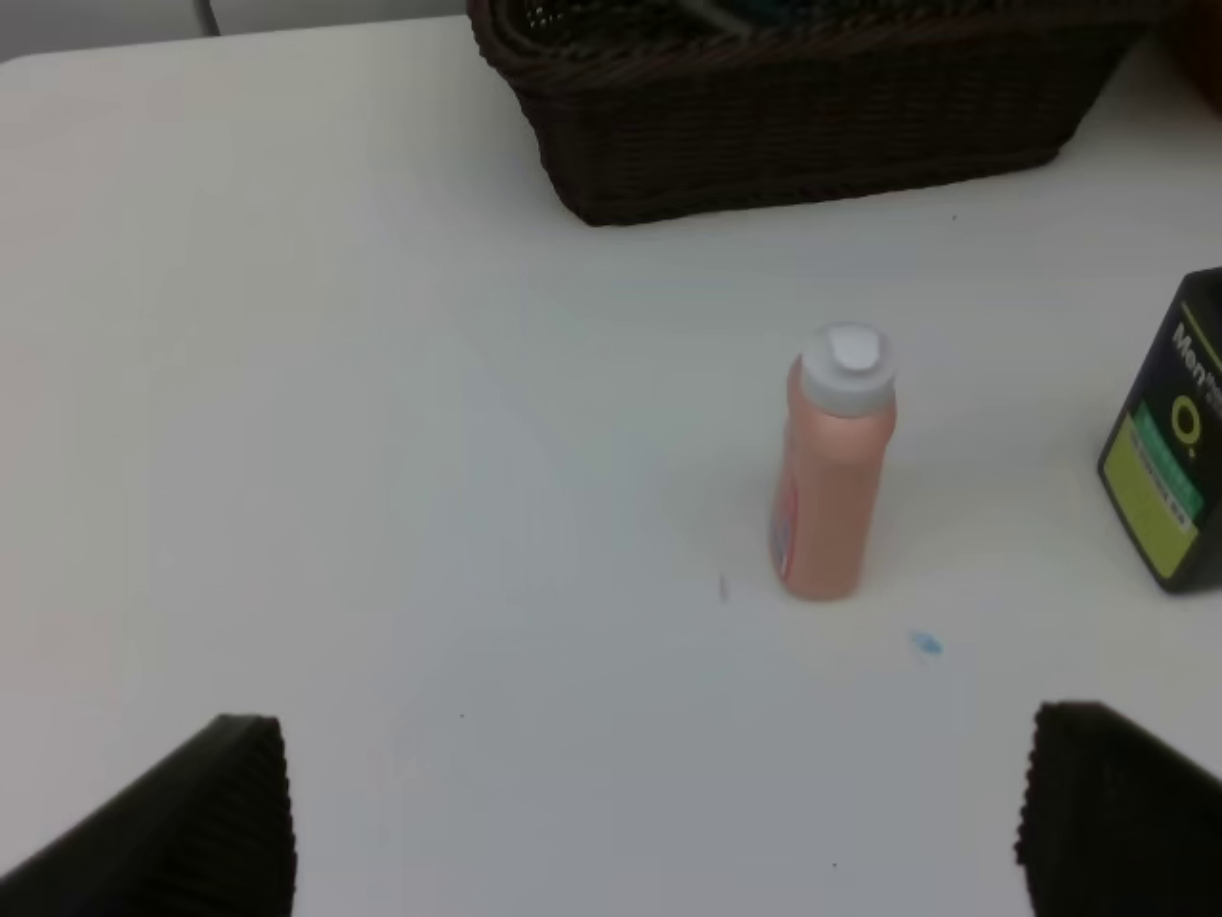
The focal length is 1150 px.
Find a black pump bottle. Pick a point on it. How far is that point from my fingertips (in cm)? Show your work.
Where the fingertips would meet: pixel (653, 748), depth ≈ 12.4 cm
Black pump bottle: pixel (1179, 457), depth ≈ 38.6 cm
Forward = object depth - fingertip depth = 38.6 - 12.4 = 26.2 cm
Right of the fingertips ≈ 18.0 cm
Down from the fingertips ≈ -3.3 cm
Total distance = sqrt(forward^2 + right^2 + down^2) = sqrt(26.2^2 + 18.0^2 + (-3.3)^2) = 32.0 cm
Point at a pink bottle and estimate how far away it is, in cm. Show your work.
Position in the image: (835, 469)
Opposite edges: (781, 455), (882, 467)
Span in pixels = sqrt((882 - 781)^2 + (467 - 455)^2) = 102 px
Real span ≈ 3.2 cm
Distance from the camera = focal length * real span / span in pixels = 1150 * 3.2 / 102 = 36.1 cm
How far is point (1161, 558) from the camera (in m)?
0.408
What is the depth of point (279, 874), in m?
0.119
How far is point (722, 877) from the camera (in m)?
0.357
